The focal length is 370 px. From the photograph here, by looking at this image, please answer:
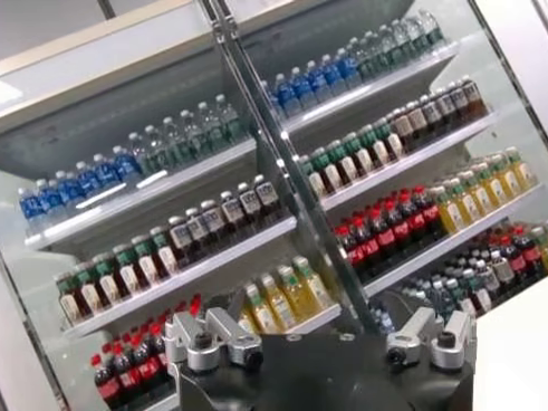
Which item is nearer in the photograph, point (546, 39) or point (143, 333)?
point (143, 333)

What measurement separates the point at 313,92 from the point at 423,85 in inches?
22.66

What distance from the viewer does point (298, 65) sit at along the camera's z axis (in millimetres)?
1675

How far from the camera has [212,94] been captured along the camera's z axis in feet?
5.171

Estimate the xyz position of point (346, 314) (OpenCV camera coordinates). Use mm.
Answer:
(258, 385, 1287)

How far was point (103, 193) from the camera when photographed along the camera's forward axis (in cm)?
136.7

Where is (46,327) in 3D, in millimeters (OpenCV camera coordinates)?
(-733, 394, 1206)

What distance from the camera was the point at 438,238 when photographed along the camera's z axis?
1.416 meters

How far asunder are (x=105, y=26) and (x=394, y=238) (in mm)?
1246

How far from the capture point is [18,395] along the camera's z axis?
69.52 inches

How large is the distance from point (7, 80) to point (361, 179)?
123.6 cm

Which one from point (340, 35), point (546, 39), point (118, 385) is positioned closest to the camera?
point (118, 385)

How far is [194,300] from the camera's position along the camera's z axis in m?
1.426

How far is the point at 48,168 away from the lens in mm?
1538

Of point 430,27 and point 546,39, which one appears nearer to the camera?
point 430,27

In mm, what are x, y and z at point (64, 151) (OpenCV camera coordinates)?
(-833, -215, 1499)

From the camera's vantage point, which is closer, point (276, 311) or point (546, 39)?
point (276, 311)

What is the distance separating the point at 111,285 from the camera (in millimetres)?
1286

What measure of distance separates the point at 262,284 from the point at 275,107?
2.104 ft

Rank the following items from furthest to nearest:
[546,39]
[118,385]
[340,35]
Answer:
[546,39]
[340,35]
[118,385]

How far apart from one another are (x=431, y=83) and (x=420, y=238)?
790 millimetres

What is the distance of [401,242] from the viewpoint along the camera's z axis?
1.399m

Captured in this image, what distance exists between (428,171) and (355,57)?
0.647 meters
